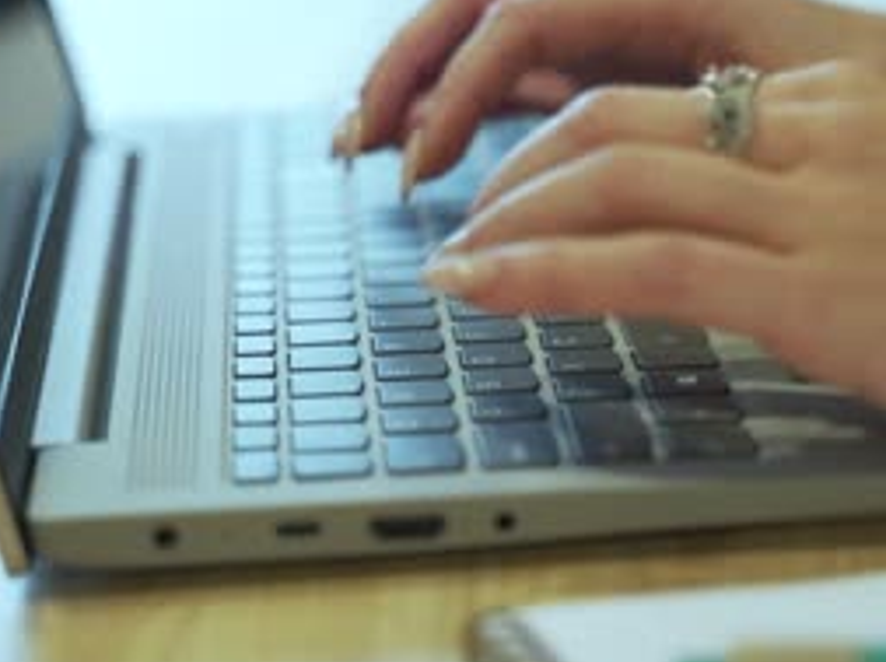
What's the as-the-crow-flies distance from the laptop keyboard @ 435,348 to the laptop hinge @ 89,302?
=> 10.3 centimetres
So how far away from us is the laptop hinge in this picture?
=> 80.2 centimetres
